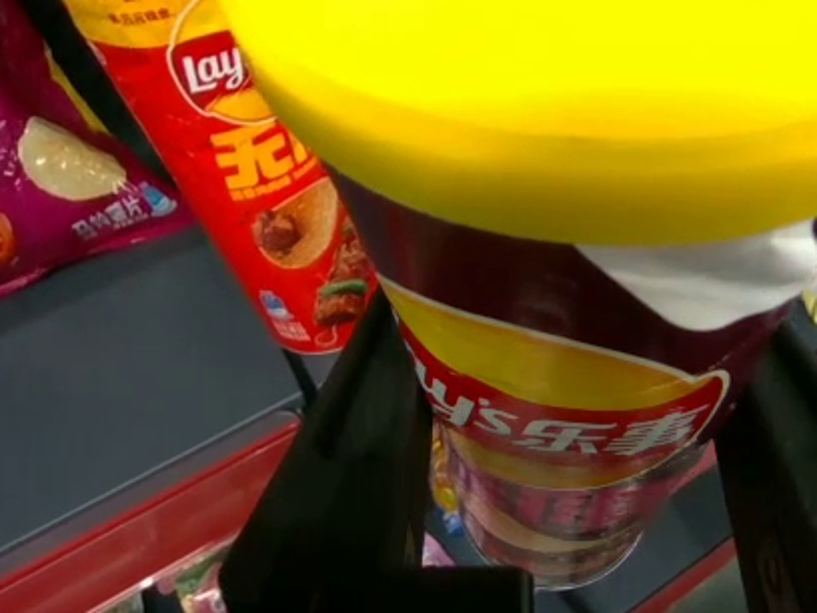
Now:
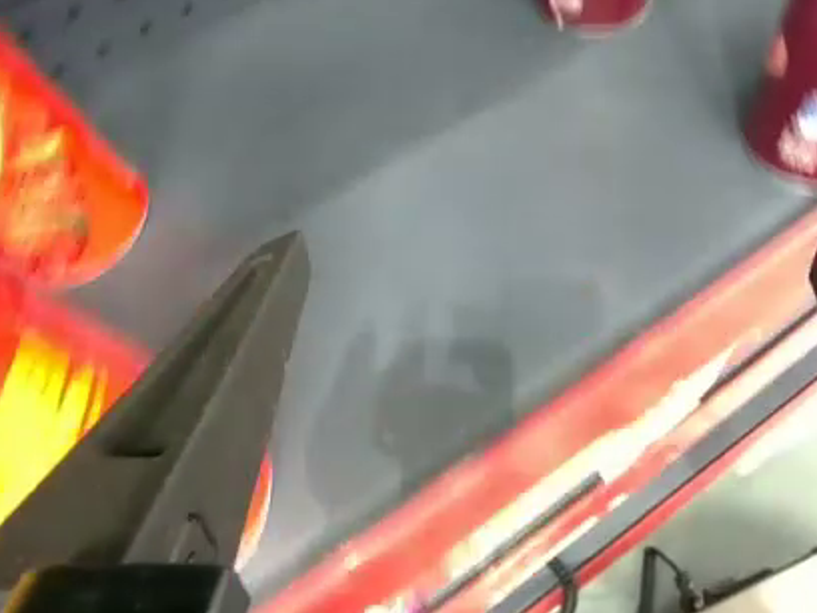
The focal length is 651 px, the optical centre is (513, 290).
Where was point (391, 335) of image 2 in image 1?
hidden
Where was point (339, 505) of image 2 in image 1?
hidden
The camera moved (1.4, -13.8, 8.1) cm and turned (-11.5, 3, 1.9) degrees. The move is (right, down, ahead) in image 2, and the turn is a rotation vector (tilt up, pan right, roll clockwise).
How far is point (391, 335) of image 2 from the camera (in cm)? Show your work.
Match in image 1: hidden, so can't triangulate
Estimated depth: about 27.6 cm
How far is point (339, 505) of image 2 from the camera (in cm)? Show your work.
Match in image 1: hidden, so can't triangulate
Estimated depth: about 24.3 cm
